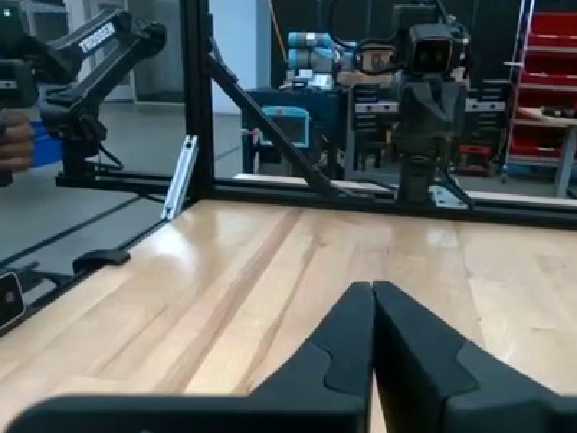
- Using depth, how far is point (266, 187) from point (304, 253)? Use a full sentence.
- The 3D distance between point (266, 187) and point (304, 253) comes to 251 mm.
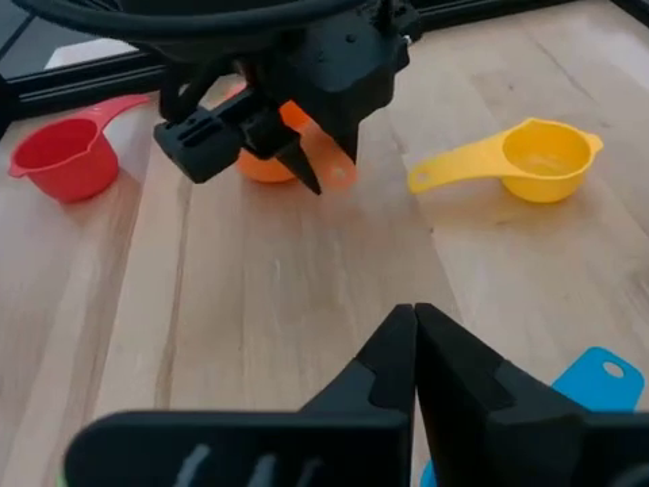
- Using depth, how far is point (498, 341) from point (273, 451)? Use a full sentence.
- The 3D distance between point (498, 341) and point (273, 451) comes to 242 mm.
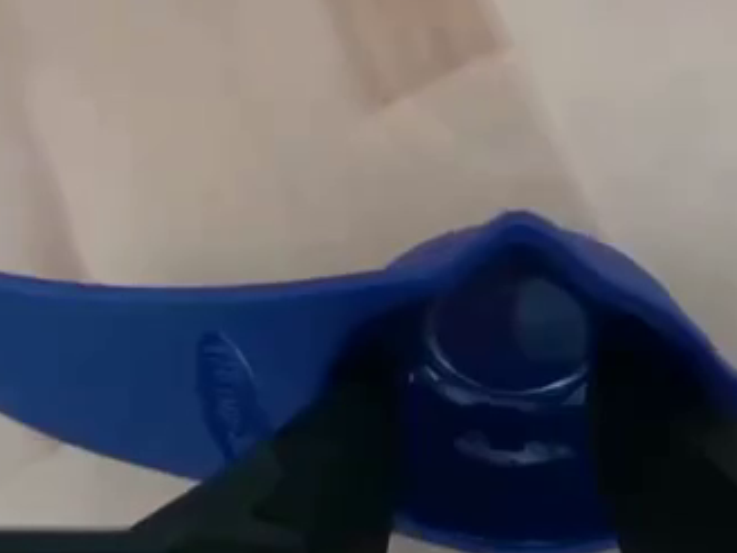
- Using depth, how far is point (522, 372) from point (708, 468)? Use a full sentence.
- The 3D distance between point (522, 372) and point (708, 468) comes to 42 mm.
